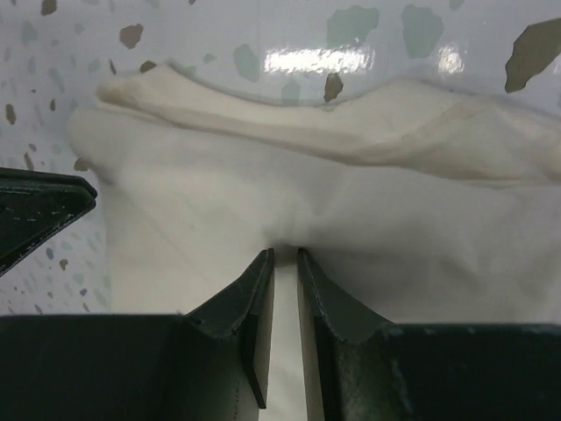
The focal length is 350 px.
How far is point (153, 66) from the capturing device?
0.20m

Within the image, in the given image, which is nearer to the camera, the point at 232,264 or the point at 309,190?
the point at 309,190

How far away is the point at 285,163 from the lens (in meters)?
0.16

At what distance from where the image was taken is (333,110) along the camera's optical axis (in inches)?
5.96

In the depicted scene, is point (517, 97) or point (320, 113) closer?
point (517, 97)

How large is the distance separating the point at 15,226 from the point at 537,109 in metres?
0.22

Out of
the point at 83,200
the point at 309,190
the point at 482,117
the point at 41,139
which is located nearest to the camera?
the point at 482,117

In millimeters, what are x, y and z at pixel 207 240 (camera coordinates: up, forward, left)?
(-14, 188, 44)

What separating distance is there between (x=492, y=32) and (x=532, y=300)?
96 millimetres

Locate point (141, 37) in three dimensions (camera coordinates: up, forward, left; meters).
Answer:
(0.102, 0.194, 0.083)

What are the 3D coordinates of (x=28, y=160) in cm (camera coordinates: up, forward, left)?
(4.9, 30.1, 22.9)

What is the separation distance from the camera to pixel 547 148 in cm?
11.8

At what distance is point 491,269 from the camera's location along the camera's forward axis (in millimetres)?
127

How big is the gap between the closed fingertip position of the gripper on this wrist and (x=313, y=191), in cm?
3.1

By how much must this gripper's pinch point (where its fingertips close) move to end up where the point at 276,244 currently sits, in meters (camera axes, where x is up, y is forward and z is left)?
(0.004, 0.017, 0.004)

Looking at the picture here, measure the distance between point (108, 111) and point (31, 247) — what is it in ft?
0.28

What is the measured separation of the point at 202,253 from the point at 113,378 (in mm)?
167

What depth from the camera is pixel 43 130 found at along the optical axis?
27.4cm

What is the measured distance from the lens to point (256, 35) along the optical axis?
0.16 m

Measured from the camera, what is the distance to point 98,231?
11.21 inches

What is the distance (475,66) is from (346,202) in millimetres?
69

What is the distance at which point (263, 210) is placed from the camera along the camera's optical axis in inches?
6.39

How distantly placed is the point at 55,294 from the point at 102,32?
28.9cm

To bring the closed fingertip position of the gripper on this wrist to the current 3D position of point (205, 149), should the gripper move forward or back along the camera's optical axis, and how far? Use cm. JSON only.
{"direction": "forward", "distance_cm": 2.5}

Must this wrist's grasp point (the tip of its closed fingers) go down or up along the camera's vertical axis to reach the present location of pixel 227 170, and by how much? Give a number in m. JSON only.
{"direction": "up", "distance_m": 0.040}

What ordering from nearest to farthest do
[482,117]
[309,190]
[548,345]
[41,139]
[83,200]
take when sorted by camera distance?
[548,345] < [482,117] < [309,190] < [83,200] < [41,139]

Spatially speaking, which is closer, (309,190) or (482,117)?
(482,117)
